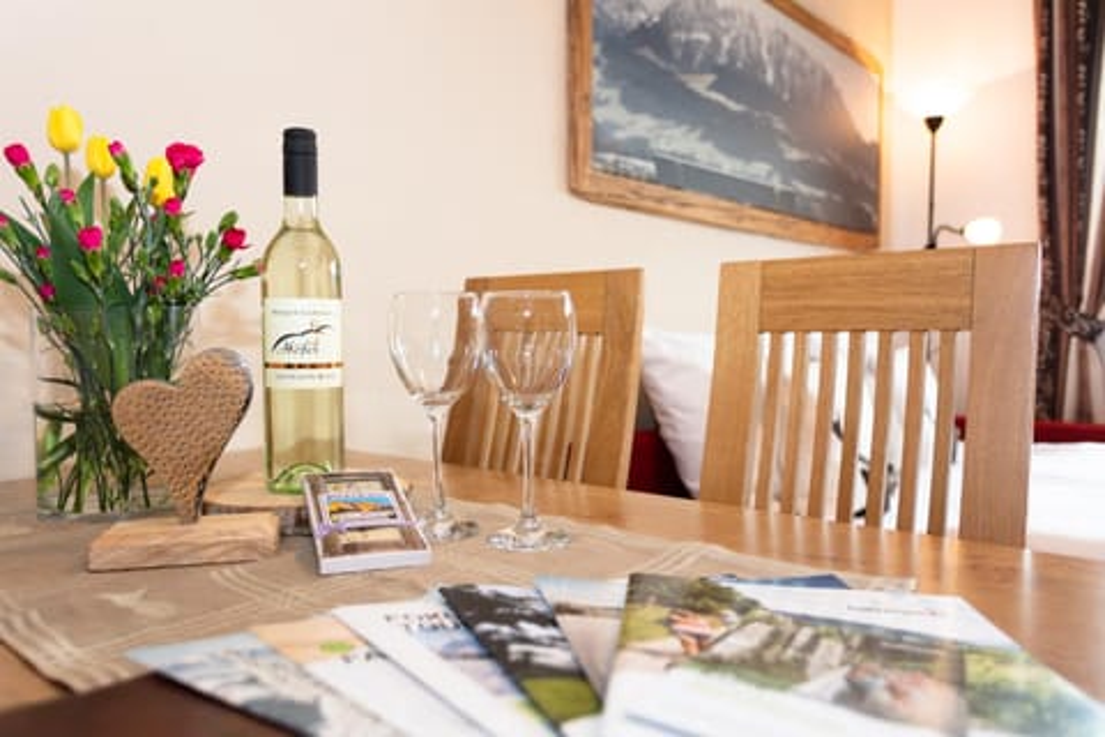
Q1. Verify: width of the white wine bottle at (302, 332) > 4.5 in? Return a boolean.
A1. false

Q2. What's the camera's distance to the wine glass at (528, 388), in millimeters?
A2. around 868 mm

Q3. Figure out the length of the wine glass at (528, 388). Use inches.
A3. around 7.8 in

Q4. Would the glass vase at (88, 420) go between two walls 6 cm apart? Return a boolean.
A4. false

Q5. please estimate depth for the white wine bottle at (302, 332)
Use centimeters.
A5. around 96.6 cm

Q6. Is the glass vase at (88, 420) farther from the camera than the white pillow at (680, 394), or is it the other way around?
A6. the white pillow

